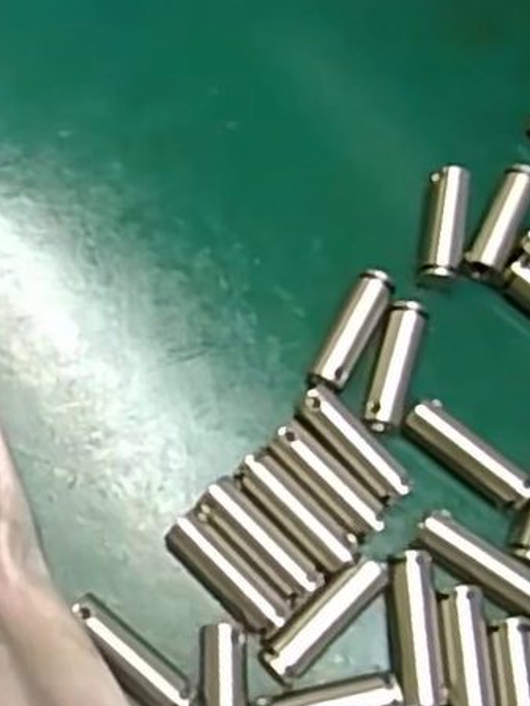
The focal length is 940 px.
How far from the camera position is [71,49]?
497 mm

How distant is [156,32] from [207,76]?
1.43 inches

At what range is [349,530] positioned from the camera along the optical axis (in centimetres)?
16.9

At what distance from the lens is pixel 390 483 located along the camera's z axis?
171 millimetres

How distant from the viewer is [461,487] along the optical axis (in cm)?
17.8

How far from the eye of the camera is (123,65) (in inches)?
19.88

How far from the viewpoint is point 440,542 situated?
0.169 m

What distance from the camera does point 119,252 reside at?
0.544 m

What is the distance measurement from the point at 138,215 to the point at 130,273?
1.34 inches

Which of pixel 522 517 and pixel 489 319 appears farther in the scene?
pixel 489 319

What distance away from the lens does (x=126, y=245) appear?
0.541 metres

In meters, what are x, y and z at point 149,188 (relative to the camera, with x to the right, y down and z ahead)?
(-0.067, -0.095, 0.533)

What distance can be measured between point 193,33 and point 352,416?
37.4 cm

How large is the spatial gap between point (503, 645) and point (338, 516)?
0.034 metres

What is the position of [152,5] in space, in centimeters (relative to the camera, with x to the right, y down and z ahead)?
(-6.0, -18.5, 48.7)

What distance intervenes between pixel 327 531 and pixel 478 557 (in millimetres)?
26

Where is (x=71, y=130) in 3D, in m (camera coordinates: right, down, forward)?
(-0.109, -0.126, 0.517)

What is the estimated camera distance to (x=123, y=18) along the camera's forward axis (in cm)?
48.9
